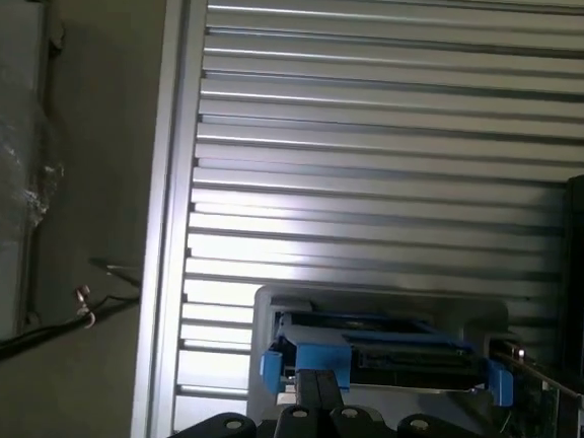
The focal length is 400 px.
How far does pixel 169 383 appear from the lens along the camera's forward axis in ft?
1.108

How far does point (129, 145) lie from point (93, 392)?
2.435 feet

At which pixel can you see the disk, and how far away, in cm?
(386,344), 20.8 cm

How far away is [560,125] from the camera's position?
1.155 feet

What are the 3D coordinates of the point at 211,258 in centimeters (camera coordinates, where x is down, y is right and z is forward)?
(3.4, -7.0, 34.7)

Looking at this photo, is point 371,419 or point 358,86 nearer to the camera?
point 371,419

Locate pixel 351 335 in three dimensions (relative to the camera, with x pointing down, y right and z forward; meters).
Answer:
(0.064, 0.033, 0.219)

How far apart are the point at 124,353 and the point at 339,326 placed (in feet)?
3.548

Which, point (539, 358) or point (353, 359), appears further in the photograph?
point (539, 358)

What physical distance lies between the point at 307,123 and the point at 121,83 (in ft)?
3.480

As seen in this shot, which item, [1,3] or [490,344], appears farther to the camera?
[1,3]

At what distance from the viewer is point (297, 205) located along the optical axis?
1.145 feet

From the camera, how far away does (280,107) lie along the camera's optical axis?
355 millimetres

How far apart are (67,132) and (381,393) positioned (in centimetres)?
122.9

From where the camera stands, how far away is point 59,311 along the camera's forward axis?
1.161 meters

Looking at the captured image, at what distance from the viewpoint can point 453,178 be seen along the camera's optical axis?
349 mm

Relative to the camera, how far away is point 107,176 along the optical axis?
1.183 m

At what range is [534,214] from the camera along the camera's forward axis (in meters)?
0.347
